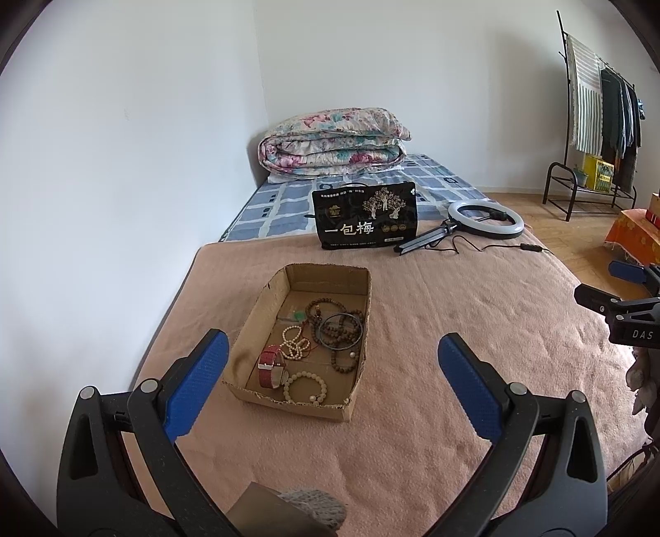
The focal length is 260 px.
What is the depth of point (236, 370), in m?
0.315
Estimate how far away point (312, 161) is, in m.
1.146
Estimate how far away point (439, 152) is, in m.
1.584
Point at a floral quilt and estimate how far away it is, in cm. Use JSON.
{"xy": [345, 140], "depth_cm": 111.5}
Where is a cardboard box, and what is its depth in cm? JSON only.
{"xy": [294, 286], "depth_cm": 49.4}
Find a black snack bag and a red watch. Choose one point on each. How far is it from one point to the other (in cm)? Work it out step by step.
Black snack bag: at (356, 215), depth ≈ 57.3 cm
Red watch: at (271, 366), depth ≈ 29.3 cm
Difference across the image ≈ 26.8 cm
Depth difference = 57.3 − 29.3 = 28.0 cm
Total distance = √(difference across the image² + depth difference²) = √(26.8² + 28.0²) = 38.8 cm
